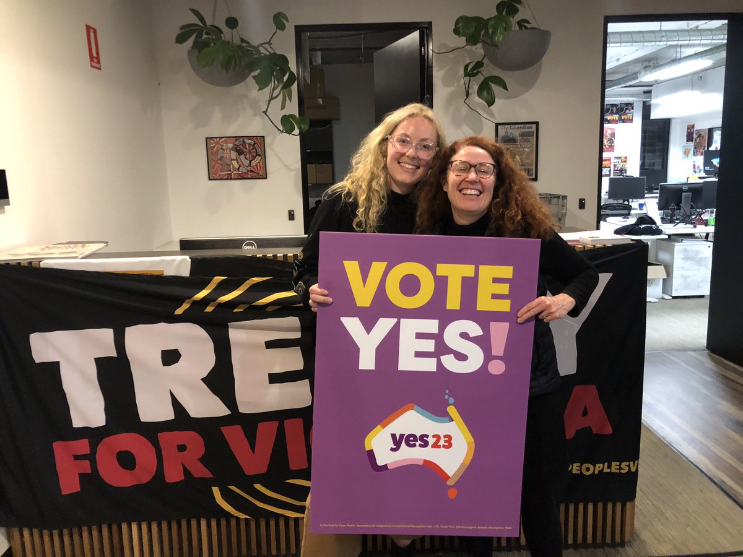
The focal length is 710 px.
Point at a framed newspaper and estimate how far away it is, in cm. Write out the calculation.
Pixel: (521, 144)
Endpoints: (509, 122), (536, 178)
Size in pixels = √((536 − 509)² + (178 − 122)²) = 62 px
Physical size ≈ 35.8 cm
Distance from the camera = focal length × physical size ÷ size in pixels = 710 × 35.8 ÷ 62 = 410.0 cm
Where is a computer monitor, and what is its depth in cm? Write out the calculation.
Pixel: (244, 242)
Endpoints: (178, 242), (306, 241)
Size in pixels = √((306 − 178)² + (242 − 241)²) = 128 px
Physical size ≈ 52.7 cm
Distance from the camera = focal length × physical size ÷ size in pixels = 710 × 52.7 ÷ 128 = 292.3 cm
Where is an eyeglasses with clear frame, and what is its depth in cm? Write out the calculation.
Pixel: (408, 145)
Endpoints: (387, 138), (434, 152)
Size in pixels = √((434 − 387)² + (152 − 138)²) = 49 px
Physical size ≈ 14.1 cm
Distance from the camera = focal length × physical size ÷ size in pixels = 710 × 14.1 ÷ 49 = 204.3 cm
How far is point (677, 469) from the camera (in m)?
2.78
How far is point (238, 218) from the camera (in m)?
4.09
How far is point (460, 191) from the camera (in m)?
1.91
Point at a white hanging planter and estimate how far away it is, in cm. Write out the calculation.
Pixel: (519, 49)
Endpoints: (488, 59), (551, 37)
Size in pixels = √((551 − 488)² + (59 − 37)²) = 67 px
Physical size ≈ 34.9 cm
Distance from the camera = focal length × physical size ÷ size in pixels = 710 × 34.9 ÷ 67 = 369.8 cm
